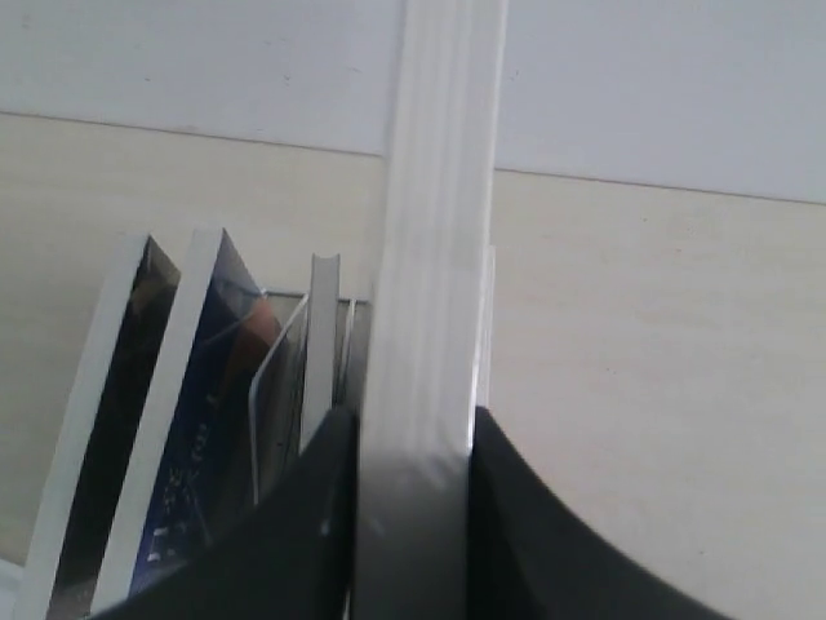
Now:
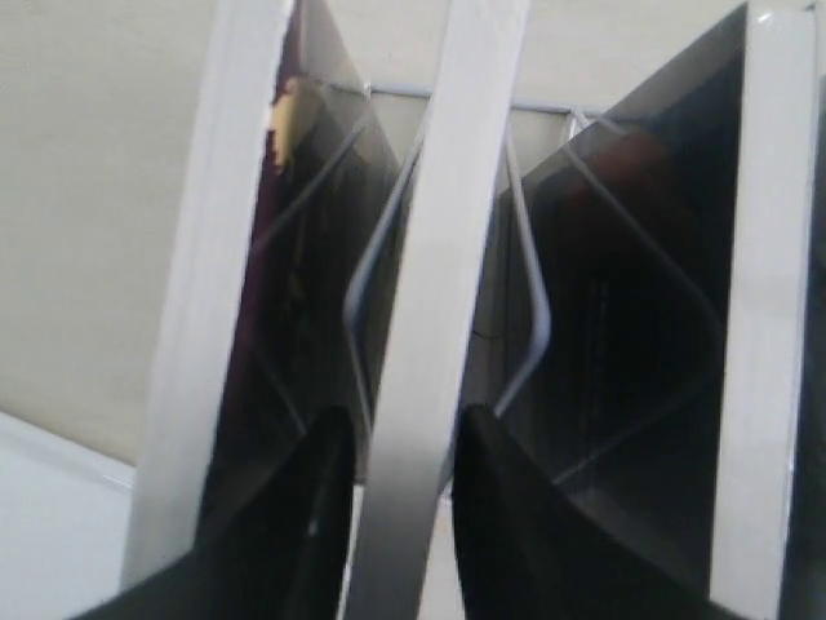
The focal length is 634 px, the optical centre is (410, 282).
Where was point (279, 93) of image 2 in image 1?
[135, 287]
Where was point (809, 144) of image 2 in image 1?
[332, 303]
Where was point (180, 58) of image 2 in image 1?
[88, 270]
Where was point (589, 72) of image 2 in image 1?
[361, 278]
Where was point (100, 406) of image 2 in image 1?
out of view
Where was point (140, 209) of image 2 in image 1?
[46, 372]
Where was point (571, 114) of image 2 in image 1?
[351, 302]
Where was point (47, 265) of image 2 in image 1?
out of view
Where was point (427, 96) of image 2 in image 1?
[258, 292]
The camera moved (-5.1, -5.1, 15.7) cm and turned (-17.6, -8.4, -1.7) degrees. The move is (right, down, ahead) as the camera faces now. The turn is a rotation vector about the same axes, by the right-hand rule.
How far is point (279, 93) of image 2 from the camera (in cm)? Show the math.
Same point in image 1: (135, 287)
Lens distortion: small
Corrected for the turn = (135, 287) rotated by (17.6, 8.4, 1.7) degrees = (233, 84)
Shift in x = 233 - 279 = -46 px
Pixels from centre = 233 - 410 = -177 px
Depth = (focal length * move right - pixels from centre * move ahead) / shift = (634 * (-5.1) - (-177) * 15.7) / (-46) = (-3233.4 - (-2778.9)) / (-46) = -454.5 / (-46) = 9.9 cm
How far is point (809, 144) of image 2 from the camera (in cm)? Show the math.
Same point in image 1: (332, 303)
Lens distortion: small
Corrected for the turn = (332, 303) rotated by (17.6, 8.4, 1.7) degrees = (427, 103)
Shift in x = 427 - 809 = -382 px
Pixels from centre = 427 - 410 = 17 px
Depth = (focal length * move right - pixels from centre * move ahead) / shift = (634 * (-5.1) - 17 * 15.7) / (-382) = (-3233.4 - 266.9) / (-382) = -3500.3 / (-382) = 9.2 cm
